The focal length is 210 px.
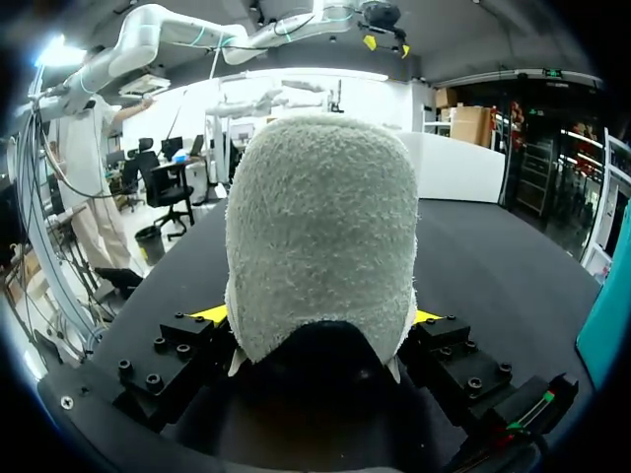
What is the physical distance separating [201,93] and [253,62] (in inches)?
54.51

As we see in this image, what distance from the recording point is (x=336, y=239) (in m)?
0.06

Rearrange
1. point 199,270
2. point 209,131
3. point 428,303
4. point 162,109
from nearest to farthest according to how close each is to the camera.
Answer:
point 428,303, point 199,270, point 209,131, point 162,109

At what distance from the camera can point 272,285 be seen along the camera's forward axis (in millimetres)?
62

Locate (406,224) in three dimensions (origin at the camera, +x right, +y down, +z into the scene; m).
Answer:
(0.029, -0.003, 0.064)

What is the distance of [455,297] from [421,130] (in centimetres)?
528.2

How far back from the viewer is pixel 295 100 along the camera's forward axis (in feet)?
6.88

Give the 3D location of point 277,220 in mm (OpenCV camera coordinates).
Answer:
(-11, -4, 60)

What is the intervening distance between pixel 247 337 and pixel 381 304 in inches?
1.90

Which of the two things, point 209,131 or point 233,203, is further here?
point 209,131

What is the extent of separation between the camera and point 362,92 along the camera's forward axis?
3.84 m

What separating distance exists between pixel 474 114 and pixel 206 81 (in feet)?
17.60

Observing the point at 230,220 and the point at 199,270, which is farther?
the point at 199,270

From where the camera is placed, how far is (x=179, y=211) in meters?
2.12

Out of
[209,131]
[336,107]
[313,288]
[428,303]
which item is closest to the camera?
[313,288]

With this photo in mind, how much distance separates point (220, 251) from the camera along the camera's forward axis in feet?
0.69

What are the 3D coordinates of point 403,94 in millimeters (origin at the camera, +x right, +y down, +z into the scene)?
(2042, -3271, 3822)

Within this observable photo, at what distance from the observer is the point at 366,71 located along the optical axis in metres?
3.56

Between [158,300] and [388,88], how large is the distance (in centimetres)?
529.6

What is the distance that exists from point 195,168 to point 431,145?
8.571 ft

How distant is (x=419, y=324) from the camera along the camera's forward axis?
0.252 feet

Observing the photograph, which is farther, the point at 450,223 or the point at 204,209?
the point at 204,209

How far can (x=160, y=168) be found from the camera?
143.8 centimetres
